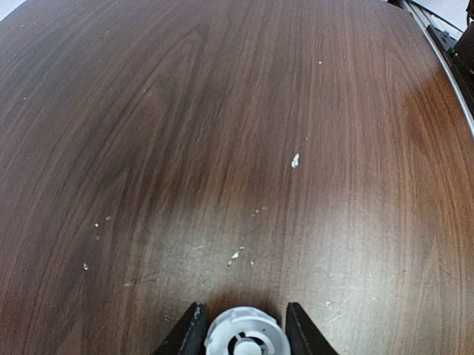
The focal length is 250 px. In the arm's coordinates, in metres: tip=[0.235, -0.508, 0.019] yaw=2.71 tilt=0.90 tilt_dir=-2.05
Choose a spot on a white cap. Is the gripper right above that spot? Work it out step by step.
White cap: at (244, 330)
Going straight down, the gripper lands at: (246, 314)
Gap right in the picture: about -0.002 m
Gap up in the picture: about -0.006 m
Picture right, in the arm's axes = (cos(yaw), sin(yaw)) = (cos(2.71), sin(2.71)) = (-0.908, 0.418)
Picture up, in the arm's axes = (-sin(yaw), cos(yaw)) = (-0.418, -0.908)
Move = gap right * picture right + gap up * picture up = -0.002 * (-0.908, 0.418) + (-0.006) * (-0.418, -0.908) = (0.004, 0.005) m
Target = tip + move = (0.235, -0.508) + (0.004, 0.005) = (0.239, -0.503) m
Distance to move = sqrt(0.004^2 + 0.005^2) = 0.006 m
Lined up (within 0.02 m)? 0.006 < 0.02, so yes
